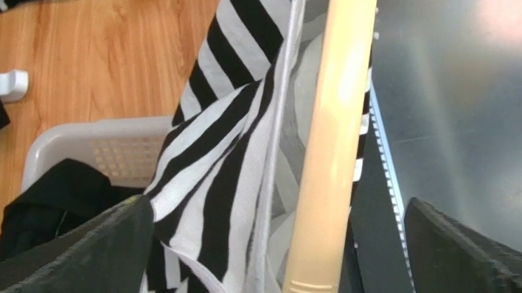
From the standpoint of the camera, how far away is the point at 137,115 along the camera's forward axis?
1.952ft

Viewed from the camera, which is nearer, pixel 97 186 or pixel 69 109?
pixel 97 186

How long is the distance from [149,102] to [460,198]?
0.399 metres

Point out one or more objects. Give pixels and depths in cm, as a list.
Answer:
- white basket (79, 146): 47.1 cm

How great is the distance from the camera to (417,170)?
57.9 cm

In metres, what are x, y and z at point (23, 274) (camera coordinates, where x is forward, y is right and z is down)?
(0.086, -0.042, 0.023)

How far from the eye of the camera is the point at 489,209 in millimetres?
562

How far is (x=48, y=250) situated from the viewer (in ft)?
0.334

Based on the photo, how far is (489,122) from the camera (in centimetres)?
61.0

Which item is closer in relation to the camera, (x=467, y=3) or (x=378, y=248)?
(x=378, y=248)

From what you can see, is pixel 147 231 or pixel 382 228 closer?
pixel 147 231

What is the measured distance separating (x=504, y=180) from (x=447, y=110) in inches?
4.42

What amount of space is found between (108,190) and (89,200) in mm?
30

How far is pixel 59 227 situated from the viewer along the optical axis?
425mm

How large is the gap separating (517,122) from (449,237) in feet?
1.921

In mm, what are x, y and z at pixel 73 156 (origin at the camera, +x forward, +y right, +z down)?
(477, -183, 10)

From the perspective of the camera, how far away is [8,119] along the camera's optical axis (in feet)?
1.805

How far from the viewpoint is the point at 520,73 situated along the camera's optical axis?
0.645 metres
